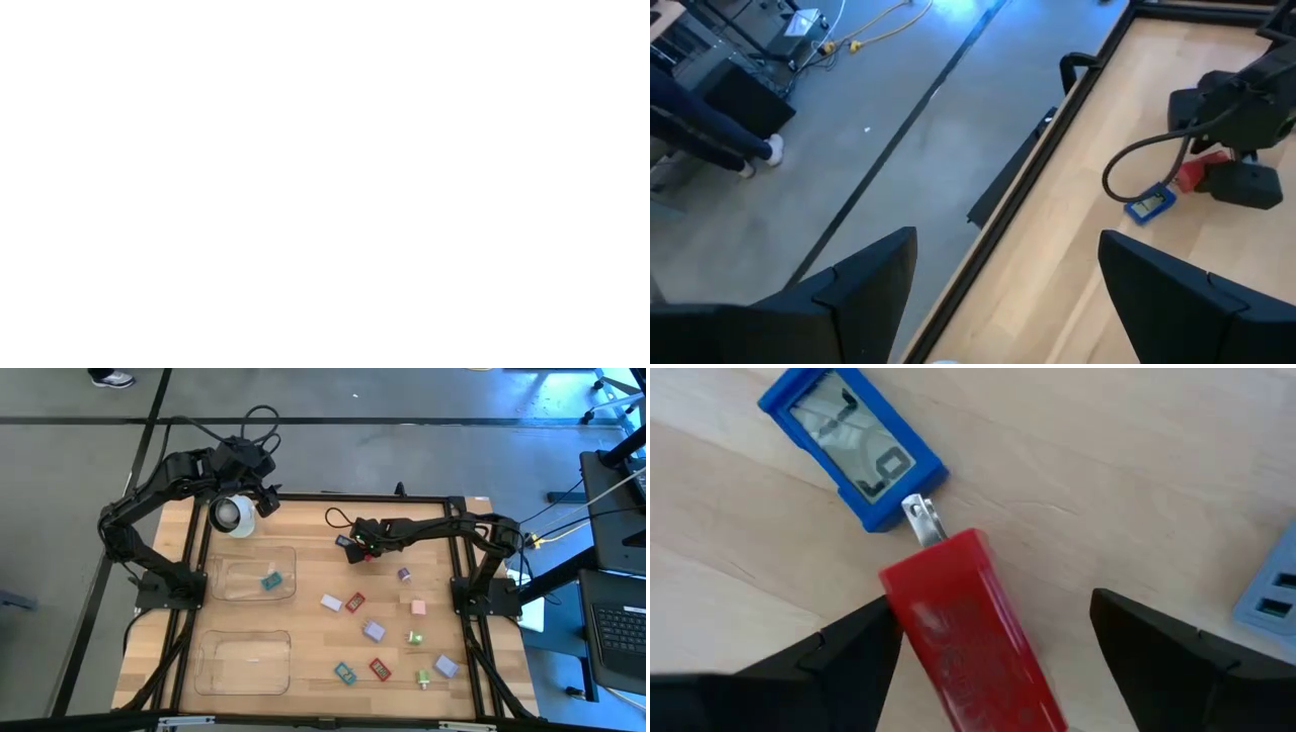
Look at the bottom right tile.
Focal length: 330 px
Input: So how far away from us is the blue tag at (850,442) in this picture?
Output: From the lens, the blue tag at (850,442) is about 0.119 m away.
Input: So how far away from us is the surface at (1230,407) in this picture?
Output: From the lens, the surface at (1230,407) is about 0.112 m away.
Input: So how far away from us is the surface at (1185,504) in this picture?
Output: From the lens, the surface at (1185,504) is about 0.115 m away.
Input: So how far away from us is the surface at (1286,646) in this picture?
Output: From the lens, the surface at (1286,646) is about 0.113 m away.
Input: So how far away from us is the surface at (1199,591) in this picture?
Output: From the lens, the surface at (1199,591) is about 0.116 m away.
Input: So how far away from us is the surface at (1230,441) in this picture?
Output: From the lens, the surface at (1230,441) is about 0.113 m away.
